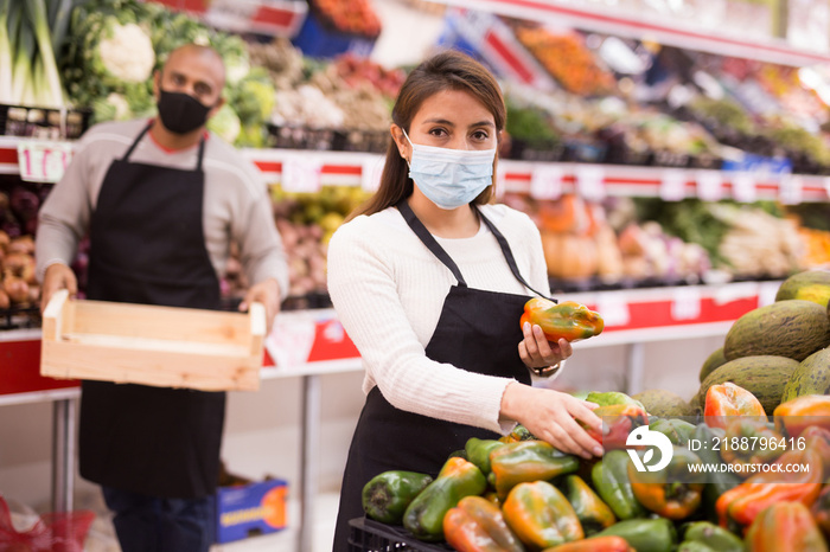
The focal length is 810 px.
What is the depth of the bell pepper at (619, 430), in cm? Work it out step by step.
Edge pixels: (583, 424), (648, 424)
Real size: about 10.1 cm
Apparent size = 648 - 583 = 65 px
Depth = focal length * real size / apparent size = 810 * 10.1 / 65 = 125.9 cm
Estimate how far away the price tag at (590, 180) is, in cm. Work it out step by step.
Edge pixels: (591, 165), (591, 200)
Real size: about 18.8 cm
Apparent size = 200 - 165 = 35 px
Depth = focal length * real size / apparent size = 810 * 18.8 / 35 = 435.1 cm
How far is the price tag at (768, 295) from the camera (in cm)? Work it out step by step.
Edge pixels: (769, 281), (769, 304)
Real size: about 14.5 cm
Apparent size = 304 - 281 = 23 px
Depth = focal length * real size / apparent size = 810 * 14.5 / 23 = 510.7 cm
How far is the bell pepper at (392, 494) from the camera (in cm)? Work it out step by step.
Edge pixels: (364, 486), (427, 486)
Real size: about 10.5 cm
Apparent size = 427 - 364 = 63 px
Depth = focal length * real size / apparent size = 810 * 10.5 / 63 = 135.0 cm
